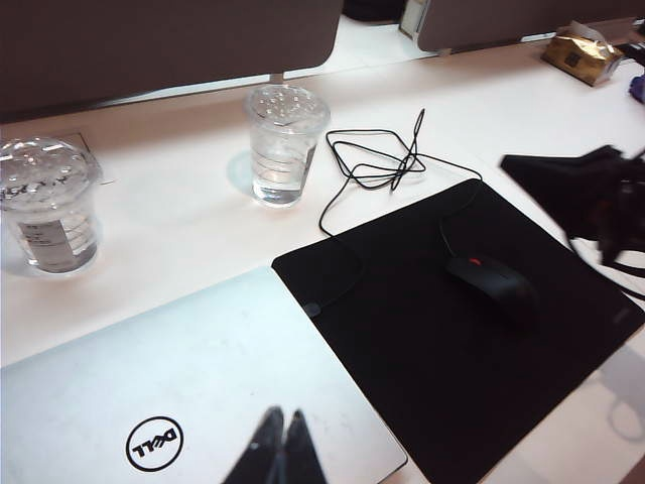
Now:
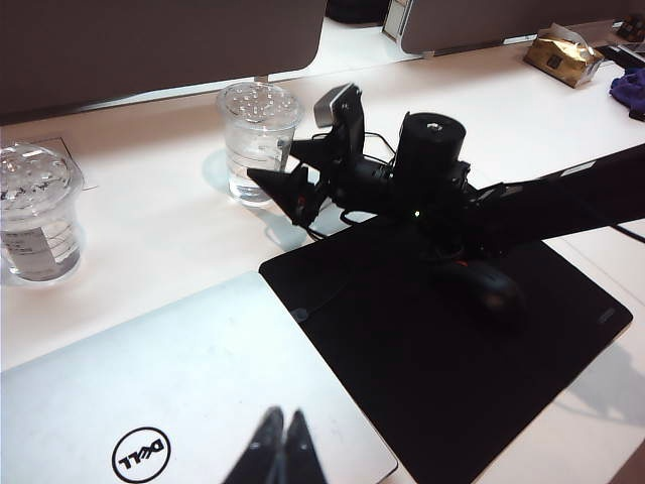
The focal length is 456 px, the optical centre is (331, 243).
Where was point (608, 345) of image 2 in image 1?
[620, 346]
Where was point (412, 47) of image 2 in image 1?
[429, 45]
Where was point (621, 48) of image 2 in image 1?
[641, 46]
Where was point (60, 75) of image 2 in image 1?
[80, 71]
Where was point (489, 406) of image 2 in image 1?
[499, 405]
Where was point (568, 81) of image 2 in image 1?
[587, 79]
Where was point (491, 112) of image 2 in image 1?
[507, 110]
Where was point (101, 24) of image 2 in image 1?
[120, 22]
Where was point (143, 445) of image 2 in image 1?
[156, 434]
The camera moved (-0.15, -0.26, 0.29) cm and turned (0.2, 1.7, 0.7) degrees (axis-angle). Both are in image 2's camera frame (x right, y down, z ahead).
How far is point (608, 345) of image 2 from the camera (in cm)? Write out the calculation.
Same point in image 1: (620, 346)
Lens distortion: small
Without the rotation = (620, 346) rotated by (-0.2, -1.7, -0.7) degrees = (603, 342)
Shift in x = 603 − 608 = -5 px, too small to triangulate
Depth by eye ≈ 52.0 cm
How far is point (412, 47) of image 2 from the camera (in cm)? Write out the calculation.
Same point in image 1: (429, 45)
Lens distortion: small
Without the rotation = (429, 45) rotated by (-0.2, -1.7, -0.7) degrees = (412, 47)
Shift in x = 412 − 412 = 0 px, too small to triangulate
Depth by eye ≈ 92.1 cm
